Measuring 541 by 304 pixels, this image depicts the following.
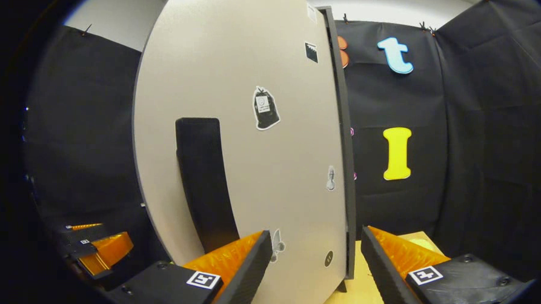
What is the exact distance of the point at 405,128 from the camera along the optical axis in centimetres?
89.2

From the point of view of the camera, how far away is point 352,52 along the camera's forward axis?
0.98 meters

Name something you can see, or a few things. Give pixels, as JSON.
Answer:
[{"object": "door", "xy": [248, 151]}, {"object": "dark vertical handle", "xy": [203, 178]}]

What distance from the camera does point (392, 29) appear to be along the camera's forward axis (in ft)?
3.01

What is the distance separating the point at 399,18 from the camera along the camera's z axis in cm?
91.4

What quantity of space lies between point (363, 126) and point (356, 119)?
57 mm

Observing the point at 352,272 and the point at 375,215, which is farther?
the point at 375,215

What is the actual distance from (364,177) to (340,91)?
0.74 metres

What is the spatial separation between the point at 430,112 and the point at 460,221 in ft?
2.52

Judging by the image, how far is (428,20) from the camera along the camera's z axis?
84.1 cm

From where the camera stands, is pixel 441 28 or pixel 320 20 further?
pixel 441 28

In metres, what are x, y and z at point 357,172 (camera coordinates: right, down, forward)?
(0.469, 0.131, 0.970)

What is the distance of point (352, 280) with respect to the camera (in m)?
0.50

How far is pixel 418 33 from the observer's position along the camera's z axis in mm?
863

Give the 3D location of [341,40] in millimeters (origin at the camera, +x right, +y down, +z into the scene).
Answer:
(425, -832, 1005)

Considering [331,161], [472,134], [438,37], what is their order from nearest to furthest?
[331,161]
[472,134]
[438,37]

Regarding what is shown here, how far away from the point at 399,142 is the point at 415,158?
0.495 feet

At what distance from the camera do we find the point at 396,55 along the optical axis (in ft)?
2.94
